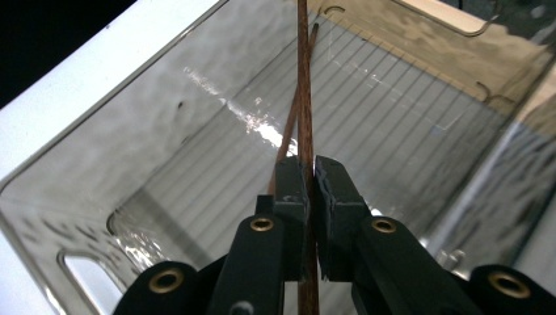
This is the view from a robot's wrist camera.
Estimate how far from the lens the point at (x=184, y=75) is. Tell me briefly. 17.4 centimeters from the camera.
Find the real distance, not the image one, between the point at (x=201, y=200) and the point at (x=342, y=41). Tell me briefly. roughly 16.9 centimeters
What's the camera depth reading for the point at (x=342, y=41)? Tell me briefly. 23.5 centimeters or so.
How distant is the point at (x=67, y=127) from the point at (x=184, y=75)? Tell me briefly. About 6.8 centimeters, straight-line.
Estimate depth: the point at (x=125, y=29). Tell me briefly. Close to 26.5 centimeters.
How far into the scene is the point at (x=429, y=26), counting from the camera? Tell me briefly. Close to 20.4 centimeters.
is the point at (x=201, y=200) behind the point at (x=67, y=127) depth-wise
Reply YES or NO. YES.
